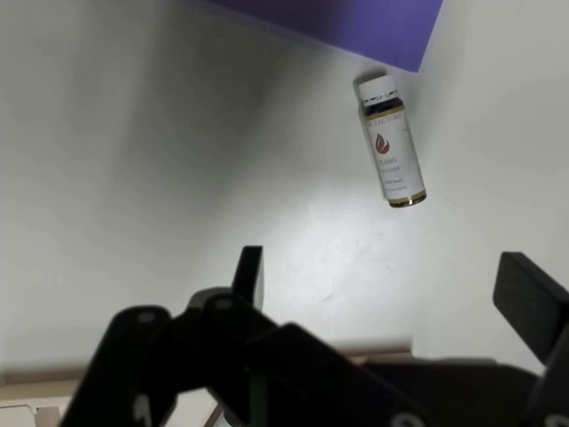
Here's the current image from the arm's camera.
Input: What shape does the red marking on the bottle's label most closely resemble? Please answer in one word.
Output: Droplet
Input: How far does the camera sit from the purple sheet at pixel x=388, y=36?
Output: Looks like 26.5 cm.
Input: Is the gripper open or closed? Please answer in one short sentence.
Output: The gripper is open.
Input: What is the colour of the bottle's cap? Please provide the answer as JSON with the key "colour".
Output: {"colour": "white"}
